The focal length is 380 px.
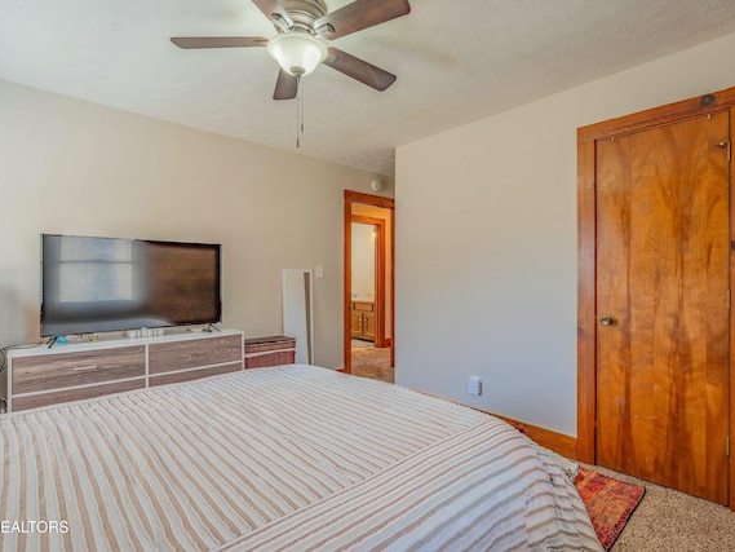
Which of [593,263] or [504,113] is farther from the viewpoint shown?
[504,113]

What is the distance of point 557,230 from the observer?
2664 mm

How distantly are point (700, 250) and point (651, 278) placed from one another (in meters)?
0.27

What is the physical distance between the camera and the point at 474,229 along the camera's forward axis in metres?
3.16

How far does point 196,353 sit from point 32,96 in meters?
2.08

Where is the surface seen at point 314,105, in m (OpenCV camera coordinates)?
(-0.39, -1.26, 2.83)

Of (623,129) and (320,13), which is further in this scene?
(623,129)

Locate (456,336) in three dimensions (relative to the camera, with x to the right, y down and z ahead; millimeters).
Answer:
(762, 519, 3281)

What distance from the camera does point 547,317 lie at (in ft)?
8.91

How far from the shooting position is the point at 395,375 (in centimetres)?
378

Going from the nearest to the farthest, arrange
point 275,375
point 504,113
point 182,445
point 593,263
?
point 182,445 → point 275,375 → point 593,263 → point 504,113

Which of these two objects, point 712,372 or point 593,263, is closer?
point 712,372

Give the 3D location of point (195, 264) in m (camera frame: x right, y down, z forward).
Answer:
(-1.42, -0.10, 3.17)

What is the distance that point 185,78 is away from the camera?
2463mm

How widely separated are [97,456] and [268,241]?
2870 mm

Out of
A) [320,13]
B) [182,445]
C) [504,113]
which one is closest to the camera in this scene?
[182,445]

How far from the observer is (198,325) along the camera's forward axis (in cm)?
319

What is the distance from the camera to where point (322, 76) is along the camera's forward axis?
7.97ft

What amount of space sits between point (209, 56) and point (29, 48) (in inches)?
39.0

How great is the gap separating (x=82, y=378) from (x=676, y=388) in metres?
3.59

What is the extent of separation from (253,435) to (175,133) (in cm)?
288

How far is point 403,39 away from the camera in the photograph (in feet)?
6.72

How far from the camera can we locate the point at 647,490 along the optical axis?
2.19 m
